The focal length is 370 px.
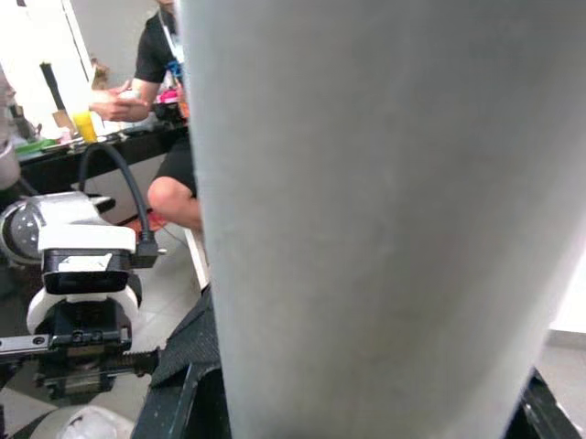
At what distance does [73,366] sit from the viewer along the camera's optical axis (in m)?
0.239

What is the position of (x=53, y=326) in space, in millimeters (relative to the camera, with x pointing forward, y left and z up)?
(233, 151, -70)

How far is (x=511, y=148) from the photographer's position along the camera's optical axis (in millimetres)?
39

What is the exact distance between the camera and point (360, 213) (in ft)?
0.138

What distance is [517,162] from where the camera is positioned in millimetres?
40

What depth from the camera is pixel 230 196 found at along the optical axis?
0.049 metres

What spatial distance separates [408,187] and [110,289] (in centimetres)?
23.6

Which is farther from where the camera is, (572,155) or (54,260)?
(54,260)

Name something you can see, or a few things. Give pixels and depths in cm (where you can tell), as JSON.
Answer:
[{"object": "seated person", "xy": [158, 57]}, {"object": "leg", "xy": [385, 229], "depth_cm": 4.3}]

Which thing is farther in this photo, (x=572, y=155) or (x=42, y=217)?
(x=42, y=217)

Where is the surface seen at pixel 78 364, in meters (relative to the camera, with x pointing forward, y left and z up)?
(0.239, 0.139, -0.097)

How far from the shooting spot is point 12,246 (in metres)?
0.296

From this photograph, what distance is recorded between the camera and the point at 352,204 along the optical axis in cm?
4.2

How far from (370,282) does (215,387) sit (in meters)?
0.036

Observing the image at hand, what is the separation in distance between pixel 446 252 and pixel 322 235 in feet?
0.048

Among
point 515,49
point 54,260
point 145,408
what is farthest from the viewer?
point 54,260

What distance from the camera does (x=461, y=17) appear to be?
0.035 m

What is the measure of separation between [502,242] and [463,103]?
0.058 feet
